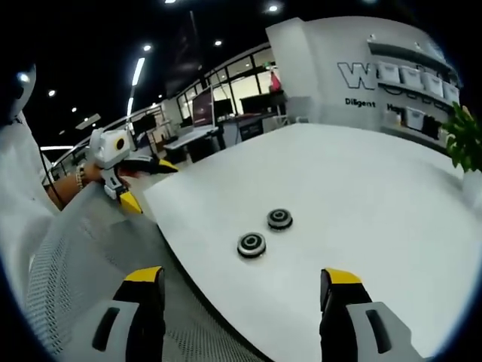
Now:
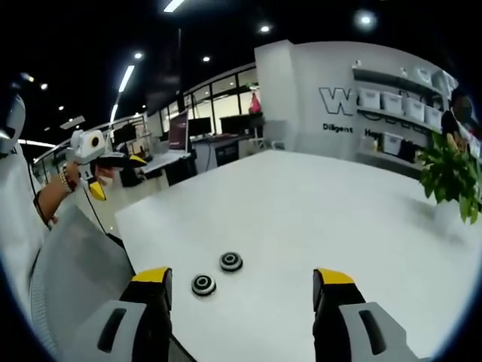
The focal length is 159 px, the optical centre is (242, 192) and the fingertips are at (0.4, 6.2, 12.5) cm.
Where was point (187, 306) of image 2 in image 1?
[232, 271]
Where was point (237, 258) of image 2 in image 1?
[287, 214]
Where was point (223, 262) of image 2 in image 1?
[272, 219]
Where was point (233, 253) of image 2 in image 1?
[281, 209]
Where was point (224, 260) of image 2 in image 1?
[272, 217]
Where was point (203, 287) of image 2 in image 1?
[252, 247]
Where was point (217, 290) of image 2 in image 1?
[267, 251]
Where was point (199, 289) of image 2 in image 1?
[247, 250]
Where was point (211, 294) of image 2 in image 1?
[259, 256]
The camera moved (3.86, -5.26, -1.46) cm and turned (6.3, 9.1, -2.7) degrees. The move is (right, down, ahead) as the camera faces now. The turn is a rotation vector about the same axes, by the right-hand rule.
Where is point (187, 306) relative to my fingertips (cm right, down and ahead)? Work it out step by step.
In image 1: (232, 271)
Lens distortion: too large to triangulate
Depth ≈ 20.0 cm
Right of the camera ≈ -9.0 cm
Down from the camera ≈ 18.6 cm
Offset = (right, down, depth) - fingertips = (-9.0, 18.6, 20.0) - (0.4, 6.2, 12.5) = (-9.4, 12.4, 7.5) cm
Between the fingers? no
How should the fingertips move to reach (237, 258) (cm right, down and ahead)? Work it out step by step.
In image 1: (287, 214)
Lens distortion: too large to triangulate
Depth ≈ 27.7 cm
Right of the camera ≈ -1.0 cm
Down from the camera ≈ 12.2 cm
Offset = (right, down, depth) - fingertips = (-1.0, 12.2, 27.7) - (0.4, 6.2, 12.5) = (-1.4, 6.0, 15.2) cm
Between the fingers? no
